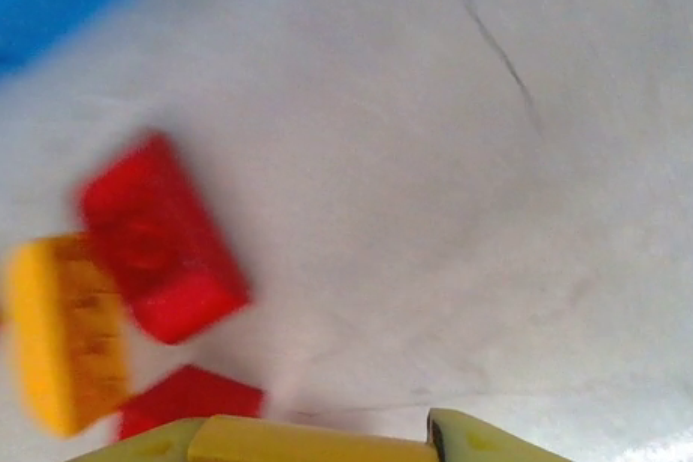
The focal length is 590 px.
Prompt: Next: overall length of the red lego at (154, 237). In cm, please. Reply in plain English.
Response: Looks like 5.7 centimetres.

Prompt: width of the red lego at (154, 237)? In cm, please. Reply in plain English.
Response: About 3.5 centimetres.

